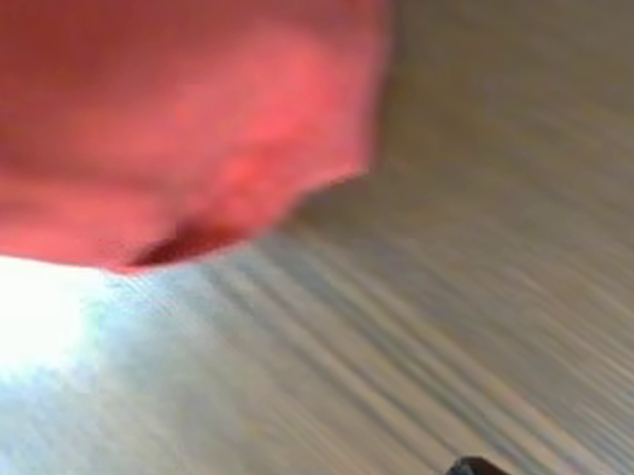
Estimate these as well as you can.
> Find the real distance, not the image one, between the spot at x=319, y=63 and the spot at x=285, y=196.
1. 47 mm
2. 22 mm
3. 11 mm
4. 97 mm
1
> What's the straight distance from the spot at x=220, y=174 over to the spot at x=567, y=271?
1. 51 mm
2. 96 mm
2
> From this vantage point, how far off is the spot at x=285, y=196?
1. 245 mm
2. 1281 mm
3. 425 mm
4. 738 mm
1
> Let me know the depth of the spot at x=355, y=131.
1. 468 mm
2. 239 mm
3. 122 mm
2
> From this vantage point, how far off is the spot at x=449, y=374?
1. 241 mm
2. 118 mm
1
